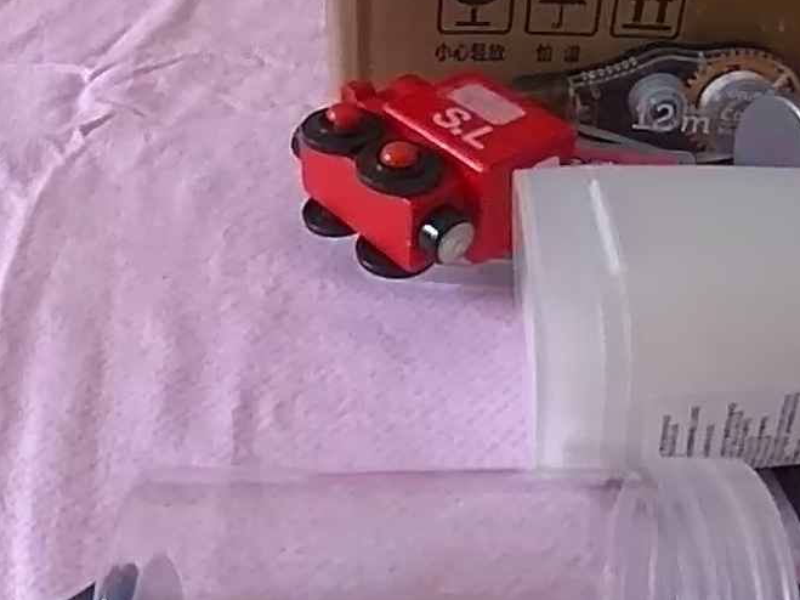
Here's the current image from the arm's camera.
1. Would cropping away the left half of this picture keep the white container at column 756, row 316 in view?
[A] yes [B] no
A
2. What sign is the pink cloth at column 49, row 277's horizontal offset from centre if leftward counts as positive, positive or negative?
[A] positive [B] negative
A
